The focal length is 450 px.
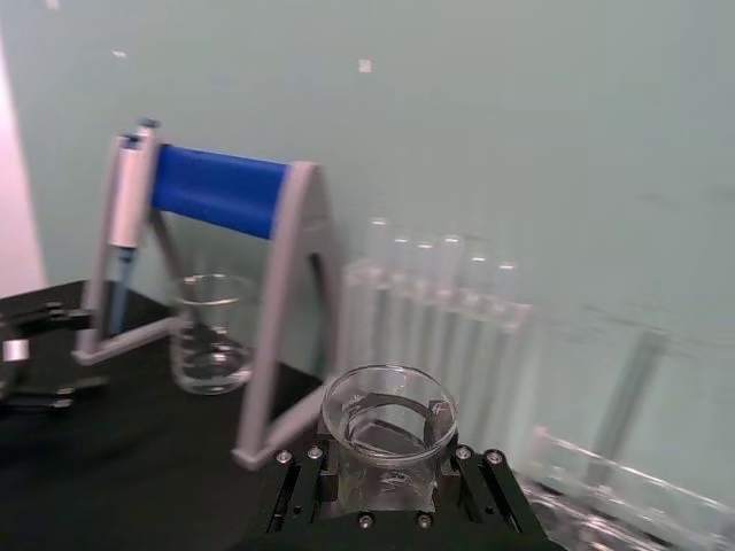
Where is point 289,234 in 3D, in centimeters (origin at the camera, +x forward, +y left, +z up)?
(38.1, 6.3, 3.5)

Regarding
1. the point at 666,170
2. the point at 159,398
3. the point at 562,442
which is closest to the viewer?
the point at 666,170

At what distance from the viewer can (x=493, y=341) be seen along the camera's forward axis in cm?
41.3

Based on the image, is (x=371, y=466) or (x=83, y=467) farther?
(x=83, y=467)

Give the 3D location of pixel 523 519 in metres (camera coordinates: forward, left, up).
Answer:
(0.117, -0.041, -0.064)

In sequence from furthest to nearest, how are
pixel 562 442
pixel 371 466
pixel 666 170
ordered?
pixel 562 442 → pixel 666 170 → pixel 371 466

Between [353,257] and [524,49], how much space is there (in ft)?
0.82

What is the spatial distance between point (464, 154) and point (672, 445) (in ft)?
0.94

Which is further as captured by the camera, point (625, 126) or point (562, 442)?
point (562, 442)

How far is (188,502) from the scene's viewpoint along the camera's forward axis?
0.38 metres

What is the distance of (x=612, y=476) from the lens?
1.225 ft

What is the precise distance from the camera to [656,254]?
326 mm

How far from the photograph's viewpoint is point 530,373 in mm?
406

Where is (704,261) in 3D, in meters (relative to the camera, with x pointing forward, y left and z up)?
(0.310, -0.235, 0.010)

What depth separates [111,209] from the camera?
1.635ft

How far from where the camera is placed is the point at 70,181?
81.2cm

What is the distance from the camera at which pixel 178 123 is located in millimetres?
598

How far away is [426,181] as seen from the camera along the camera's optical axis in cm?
41.7

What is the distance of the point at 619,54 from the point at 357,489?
329 mm

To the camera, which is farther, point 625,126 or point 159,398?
point 159,398

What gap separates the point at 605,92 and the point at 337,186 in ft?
0.85

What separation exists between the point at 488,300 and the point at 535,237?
0.07m

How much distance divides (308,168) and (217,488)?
28.6 centimetres
